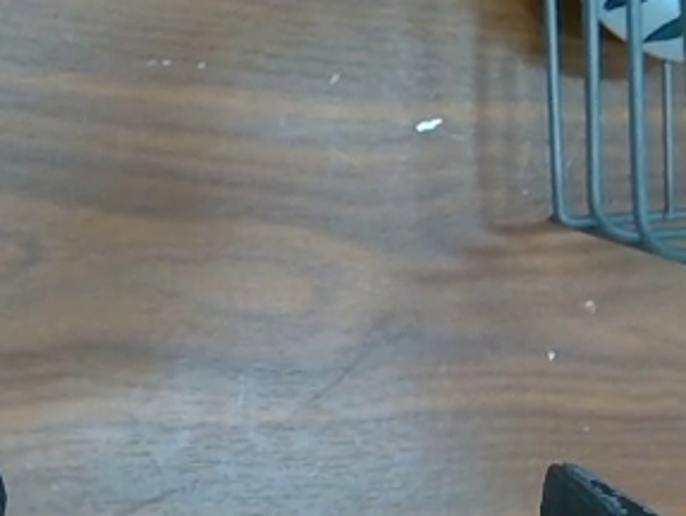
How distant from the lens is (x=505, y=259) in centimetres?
30.8

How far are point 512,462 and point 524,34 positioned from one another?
141 millimetres

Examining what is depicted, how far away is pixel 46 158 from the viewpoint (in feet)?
0.840

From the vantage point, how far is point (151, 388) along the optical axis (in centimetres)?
26.8

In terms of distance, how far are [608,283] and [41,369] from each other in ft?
0.619

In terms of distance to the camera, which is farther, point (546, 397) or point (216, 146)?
point (546, 397)

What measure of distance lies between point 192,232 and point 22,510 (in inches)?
3.64

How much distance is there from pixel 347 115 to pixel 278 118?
0.072 feet

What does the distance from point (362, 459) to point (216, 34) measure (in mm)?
136

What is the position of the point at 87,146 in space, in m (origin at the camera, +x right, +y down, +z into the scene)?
(-0.071, -0.031, 0.260)

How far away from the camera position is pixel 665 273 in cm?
33.2

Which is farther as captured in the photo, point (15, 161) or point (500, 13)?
point (500, 13)

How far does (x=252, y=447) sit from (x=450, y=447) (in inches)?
2.65

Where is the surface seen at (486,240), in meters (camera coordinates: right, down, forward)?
(0.046, -0.005, 0.305)

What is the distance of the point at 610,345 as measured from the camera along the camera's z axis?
1.064ft

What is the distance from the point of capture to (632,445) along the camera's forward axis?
329mm

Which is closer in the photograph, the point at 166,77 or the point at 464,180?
the point at 166,77

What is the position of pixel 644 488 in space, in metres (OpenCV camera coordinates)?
(0.108, 0.083, 0.332)

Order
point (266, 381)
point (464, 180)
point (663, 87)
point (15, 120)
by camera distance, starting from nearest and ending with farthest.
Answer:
point (15, 120) → point (266, 381) → point (464, 180) → point (663, 87)

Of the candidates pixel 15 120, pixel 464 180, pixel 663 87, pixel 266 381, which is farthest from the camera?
pixel 663 87

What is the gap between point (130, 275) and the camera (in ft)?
0.870

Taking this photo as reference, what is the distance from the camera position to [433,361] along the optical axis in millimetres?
300

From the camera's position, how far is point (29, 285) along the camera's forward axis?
0.255 m
